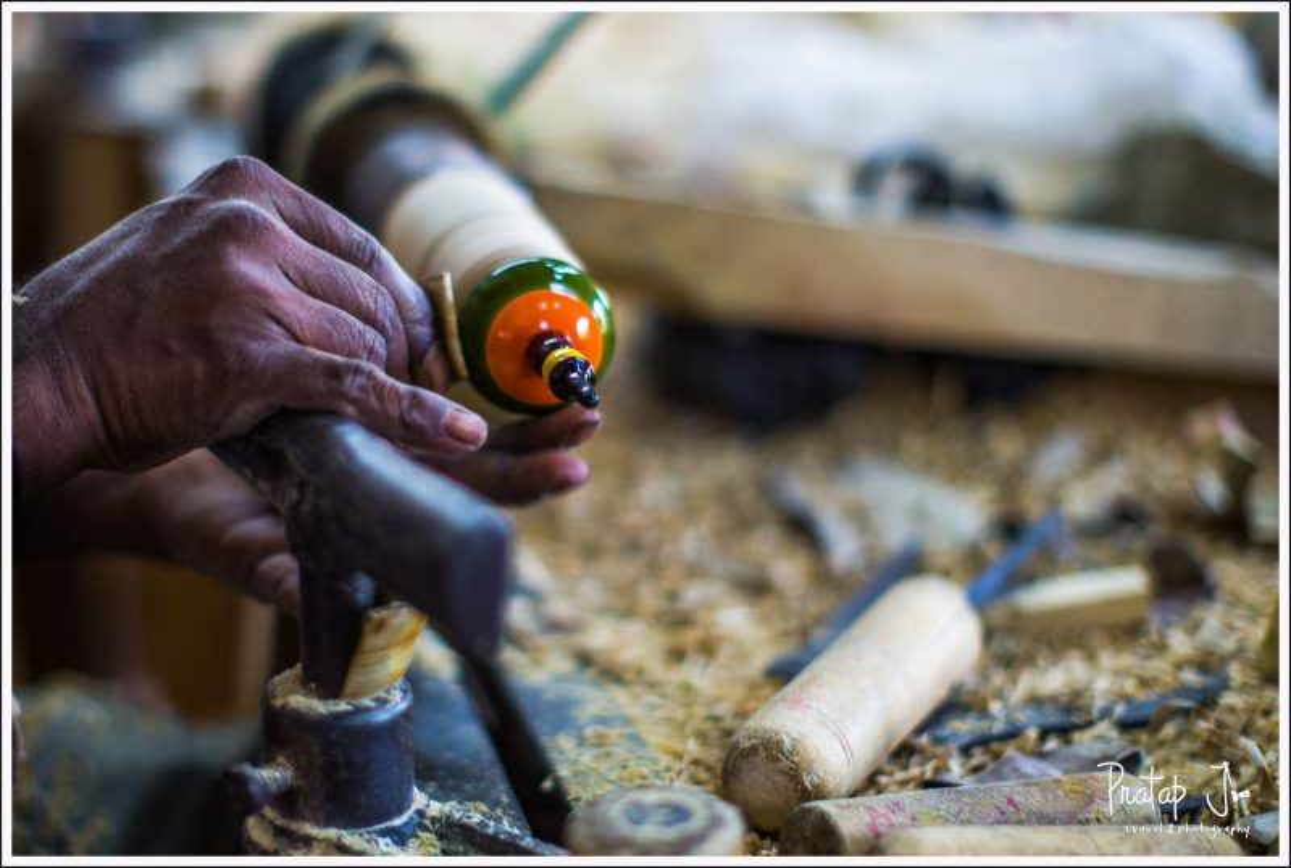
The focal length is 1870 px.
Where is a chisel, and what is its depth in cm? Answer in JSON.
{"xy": [865, 689], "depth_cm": 72.0}
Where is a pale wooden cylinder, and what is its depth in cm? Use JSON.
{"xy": [967, 812], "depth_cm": 66.5}
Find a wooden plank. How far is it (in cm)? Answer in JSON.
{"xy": [941, 279], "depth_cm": 115.2}
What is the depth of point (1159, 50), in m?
1.30
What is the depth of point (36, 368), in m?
0.65
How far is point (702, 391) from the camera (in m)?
1.31
